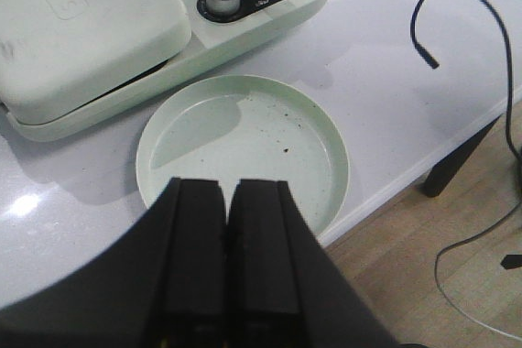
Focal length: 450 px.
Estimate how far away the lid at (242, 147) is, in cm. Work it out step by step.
True size ≈ 18.4 cm
Endpoints: (144, 131), (347, 165)
Size in pixels = √((347 − 144)² + (165 − 131)²) = 206 px
Distance = focal length × true size ÷ size in pixels = 450 × 18.4 ÷ 206 = 40.2 cm
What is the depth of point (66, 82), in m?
0.343
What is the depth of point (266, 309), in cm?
7.1
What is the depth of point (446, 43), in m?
0.510
